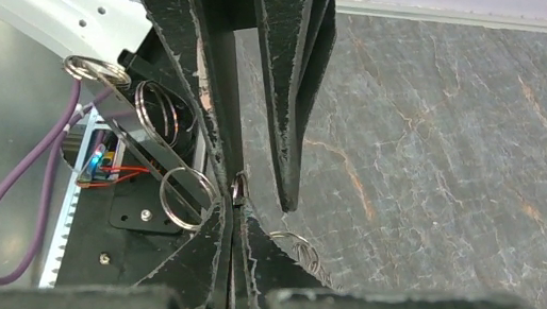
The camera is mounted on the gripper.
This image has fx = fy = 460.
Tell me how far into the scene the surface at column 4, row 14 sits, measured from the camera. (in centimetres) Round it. 32 centimetres
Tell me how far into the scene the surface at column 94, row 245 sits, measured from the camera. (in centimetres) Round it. 40 centimetres
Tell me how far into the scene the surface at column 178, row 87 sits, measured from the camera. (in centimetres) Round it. 34 centimetres
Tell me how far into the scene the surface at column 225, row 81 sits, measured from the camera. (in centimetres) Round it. 15 centimetres
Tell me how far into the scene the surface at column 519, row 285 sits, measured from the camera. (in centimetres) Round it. 44 centimetres
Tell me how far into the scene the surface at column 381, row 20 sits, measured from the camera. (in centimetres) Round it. 61 centimetres
